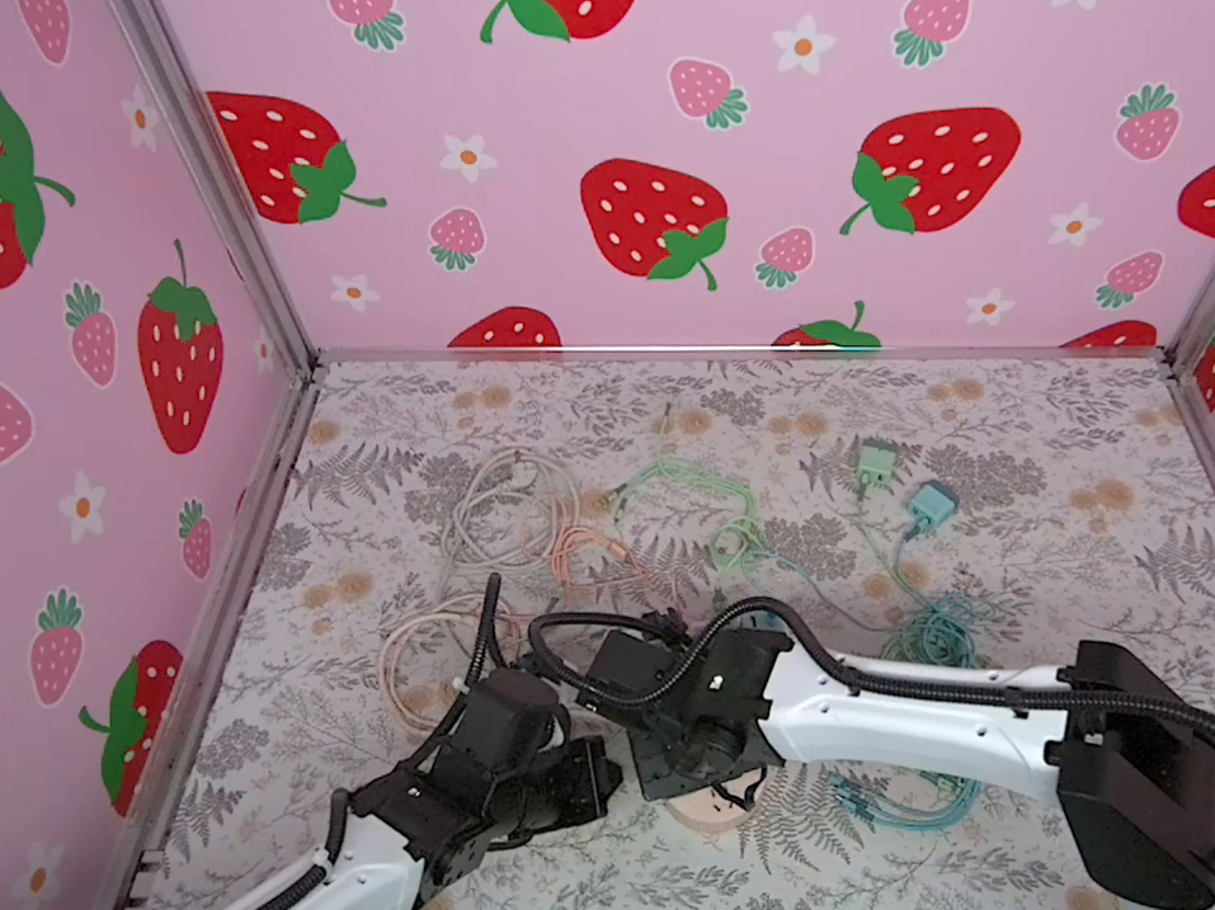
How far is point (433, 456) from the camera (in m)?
1.14
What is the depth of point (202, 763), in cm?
89.8
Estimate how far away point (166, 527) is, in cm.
99.3
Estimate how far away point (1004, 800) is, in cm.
87.4
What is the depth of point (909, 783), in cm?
88.2
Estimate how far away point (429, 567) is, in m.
1.03
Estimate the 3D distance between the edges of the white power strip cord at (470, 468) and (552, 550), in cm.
14.6
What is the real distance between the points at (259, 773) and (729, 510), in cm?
55.1
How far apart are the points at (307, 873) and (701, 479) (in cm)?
65.3
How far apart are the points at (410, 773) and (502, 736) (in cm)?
6.7
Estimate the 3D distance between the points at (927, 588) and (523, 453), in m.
0.49
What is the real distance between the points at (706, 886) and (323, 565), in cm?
54.4
